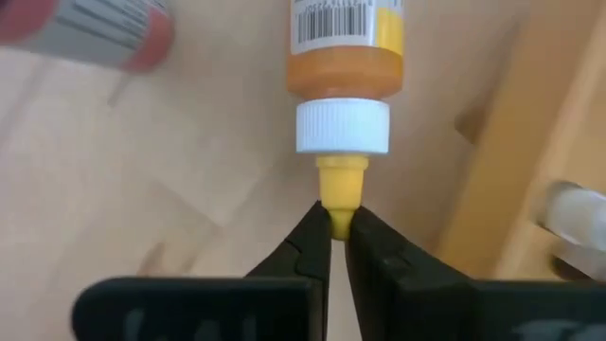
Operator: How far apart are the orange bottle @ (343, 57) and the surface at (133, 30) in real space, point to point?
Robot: About 67mm.
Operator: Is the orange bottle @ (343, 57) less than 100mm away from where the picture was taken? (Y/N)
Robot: Y.
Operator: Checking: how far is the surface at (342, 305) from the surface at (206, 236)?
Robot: About 70mm.
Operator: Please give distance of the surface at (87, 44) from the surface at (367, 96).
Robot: About 77mm.
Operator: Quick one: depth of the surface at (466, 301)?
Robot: About 39mm.
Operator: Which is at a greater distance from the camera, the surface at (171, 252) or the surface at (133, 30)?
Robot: The surface at (171, 252).
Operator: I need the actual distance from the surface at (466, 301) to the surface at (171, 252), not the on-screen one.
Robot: About 129mm.
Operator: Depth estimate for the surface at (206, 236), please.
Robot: About 137mm.
